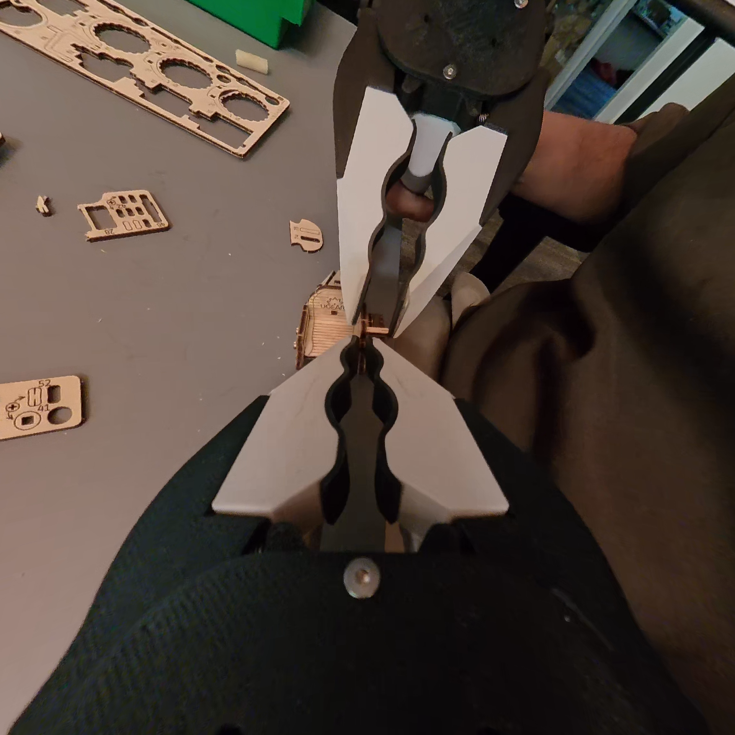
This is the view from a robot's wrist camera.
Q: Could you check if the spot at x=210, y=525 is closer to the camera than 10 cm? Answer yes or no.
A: Yes
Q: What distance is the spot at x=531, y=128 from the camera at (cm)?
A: 13.7 cm from the camera.
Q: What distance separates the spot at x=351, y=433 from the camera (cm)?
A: Approximately 16.7 cm.
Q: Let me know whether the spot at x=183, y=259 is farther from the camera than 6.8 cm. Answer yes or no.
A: Yes
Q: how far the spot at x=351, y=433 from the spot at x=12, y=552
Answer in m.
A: About 0.130 m.
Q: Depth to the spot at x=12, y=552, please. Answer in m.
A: I'd estimate 0.103 m.
